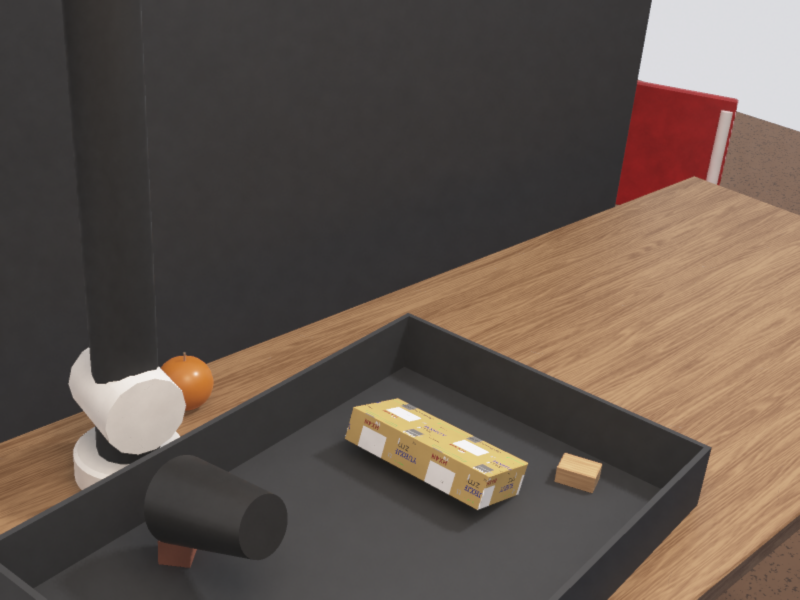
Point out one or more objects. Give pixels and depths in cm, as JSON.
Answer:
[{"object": "block", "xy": [578, 473], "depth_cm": 121.3}, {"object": "box", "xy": [436, 452], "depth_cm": 116.2}]

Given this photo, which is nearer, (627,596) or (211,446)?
(627,596)

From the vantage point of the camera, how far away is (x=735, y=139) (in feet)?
16.884

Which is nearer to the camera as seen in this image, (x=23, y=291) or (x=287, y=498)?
(x=287, y=498)

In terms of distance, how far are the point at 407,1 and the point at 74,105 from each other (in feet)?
2.490

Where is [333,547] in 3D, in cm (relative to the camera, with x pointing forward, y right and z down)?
(110.9, -6.5, 24.0)

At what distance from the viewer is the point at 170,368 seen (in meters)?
1.275

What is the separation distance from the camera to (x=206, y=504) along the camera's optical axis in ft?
3.211

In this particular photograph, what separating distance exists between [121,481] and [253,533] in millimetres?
175

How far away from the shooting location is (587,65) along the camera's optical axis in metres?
2.007

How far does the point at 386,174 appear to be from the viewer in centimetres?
174.2

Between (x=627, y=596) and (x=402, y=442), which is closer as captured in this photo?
(x=627, y=596)

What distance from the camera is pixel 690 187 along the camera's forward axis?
2.047 m

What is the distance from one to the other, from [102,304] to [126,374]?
78 mm

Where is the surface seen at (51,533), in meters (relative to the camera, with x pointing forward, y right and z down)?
(1.022, -0.312, 0.209)

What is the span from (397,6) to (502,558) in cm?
84.4

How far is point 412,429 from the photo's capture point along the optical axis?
1202 mm

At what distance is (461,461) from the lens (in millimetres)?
1149
